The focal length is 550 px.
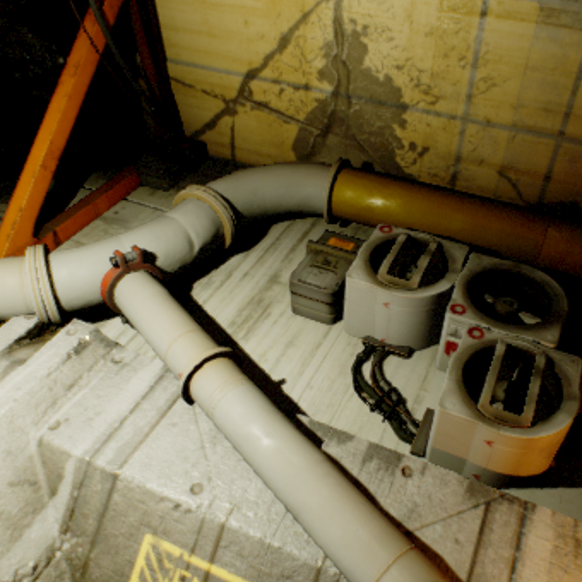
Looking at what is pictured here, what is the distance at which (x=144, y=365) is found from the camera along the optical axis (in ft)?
13.4

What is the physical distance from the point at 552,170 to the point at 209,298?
3383 millimetres

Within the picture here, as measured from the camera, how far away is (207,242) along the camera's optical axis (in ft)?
16.2

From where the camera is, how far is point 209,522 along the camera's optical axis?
3.20 meters

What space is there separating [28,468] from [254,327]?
6.32ft

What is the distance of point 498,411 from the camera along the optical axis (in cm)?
318

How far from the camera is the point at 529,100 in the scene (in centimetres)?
468

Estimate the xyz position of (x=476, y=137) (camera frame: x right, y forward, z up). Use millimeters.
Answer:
(1783, 5118, 1453)

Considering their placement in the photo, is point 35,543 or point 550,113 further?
point 550,113

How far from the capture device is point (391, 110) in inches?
212

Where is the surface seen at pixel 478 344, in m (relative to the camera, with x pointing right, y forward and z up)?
(1.29, 3.63, -0.37)

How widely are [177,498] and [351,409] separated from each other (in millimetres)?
1395

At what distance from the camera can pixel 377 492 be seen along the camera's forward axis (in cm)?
323

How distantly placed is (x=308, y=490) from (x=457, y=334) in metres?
1.70

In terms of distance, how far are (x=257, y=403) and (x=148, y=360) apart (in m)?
1.13

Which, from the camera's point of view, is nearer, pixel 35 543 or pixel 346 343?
pixel 35 543

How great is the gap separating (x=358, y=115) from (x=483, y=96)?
1.27m

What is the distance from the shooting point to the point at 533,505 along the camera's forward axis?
122 inches

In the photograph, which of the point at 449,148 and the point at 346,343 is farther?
the point at 449,148

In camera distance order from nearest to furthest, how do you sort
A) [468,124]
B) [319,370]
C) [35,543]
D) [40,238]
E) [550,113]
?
[35,543] → [319,370] → [550,113] → [468,124] → [40,238]

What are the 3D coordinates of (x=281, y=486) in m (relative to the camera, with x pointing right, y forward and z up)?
(-0.04, 3.02, -1.09)

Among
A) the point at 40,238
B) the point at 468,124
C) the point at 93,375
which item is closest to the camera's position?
the point at 93,375

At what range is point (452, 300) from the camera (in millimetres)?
3966
